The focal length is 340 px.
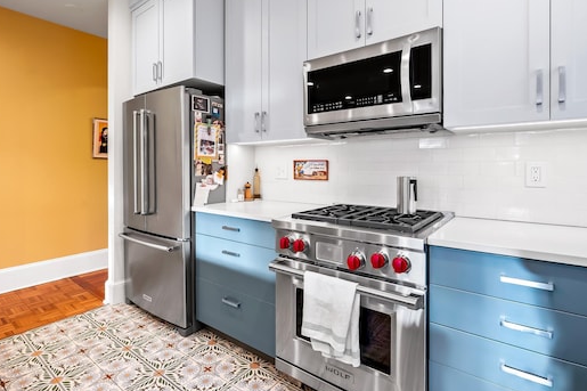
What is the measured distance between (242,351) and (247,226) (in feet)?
2.86

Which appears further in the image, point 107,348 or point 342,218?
point 107,348

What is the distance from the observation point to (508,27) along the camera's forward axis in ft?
5.17

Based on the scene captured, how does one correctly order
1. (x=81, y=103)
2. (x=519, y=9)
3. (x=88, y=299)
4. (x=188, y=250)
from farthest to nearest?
(x=81, y=103) → (x=88, y=299) → (x=188, y=250) → (x=519, y=9)

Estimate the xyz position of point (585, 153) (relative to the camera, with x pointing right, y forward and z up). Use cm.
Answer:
(135, 168, 20)

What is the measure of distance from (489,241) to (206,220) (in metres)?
1.71

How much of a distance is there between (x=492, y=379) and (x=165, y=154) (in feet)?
7.59

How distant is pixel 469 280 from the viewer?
1376 mm

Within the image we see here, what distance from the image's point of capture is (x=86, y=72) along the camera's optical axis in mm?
3827

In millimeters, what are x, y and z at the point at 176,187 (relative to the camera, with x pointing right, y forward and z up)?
(-860, 2458, 58)

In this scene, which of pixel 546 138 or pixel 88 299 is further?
pixel 88 299

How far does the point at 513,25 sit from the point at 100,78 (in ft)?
13.4

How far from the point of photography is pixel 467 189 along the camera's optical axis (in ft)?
6.50

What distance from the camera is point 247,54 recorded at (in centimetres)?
253

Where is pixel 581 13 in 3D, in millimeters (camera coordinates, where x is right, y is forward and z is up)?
(1133, 1429, 719)

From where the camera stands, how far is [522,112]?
1559mm

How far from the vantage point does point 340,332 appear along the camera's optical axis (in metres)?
1.57

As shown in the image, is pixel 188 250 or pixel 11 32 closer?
pixel 188 250

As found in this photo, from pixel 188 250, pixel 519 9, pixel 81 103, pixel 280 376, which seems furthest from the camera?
pixel 81 103

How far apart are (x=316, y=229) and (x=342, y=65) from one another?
0.98 meters

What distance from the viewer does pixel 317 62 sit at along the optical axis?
210 centimetres

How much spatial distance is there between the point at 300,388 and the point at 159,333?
120 centimetres

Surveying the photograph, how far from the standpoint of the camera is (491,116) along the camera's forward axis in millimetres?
1635
